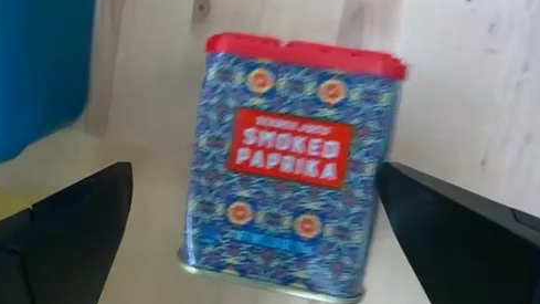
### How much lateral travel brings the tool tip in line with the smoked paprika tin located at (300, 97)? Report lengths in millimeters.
13 millimeters to the right

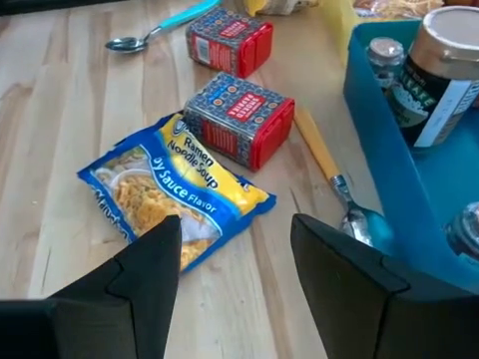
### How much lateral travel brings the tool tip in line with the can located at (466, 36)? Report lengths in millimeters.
164 millimeters to the right

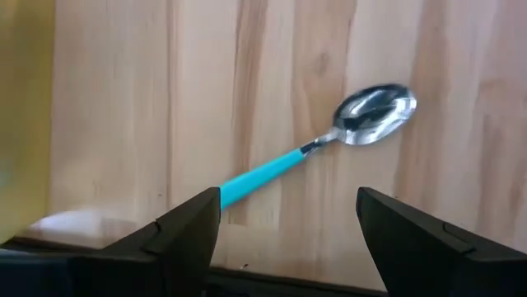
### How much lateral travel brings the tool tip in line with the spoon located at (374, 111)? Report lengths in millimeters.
66 millimeters to the right

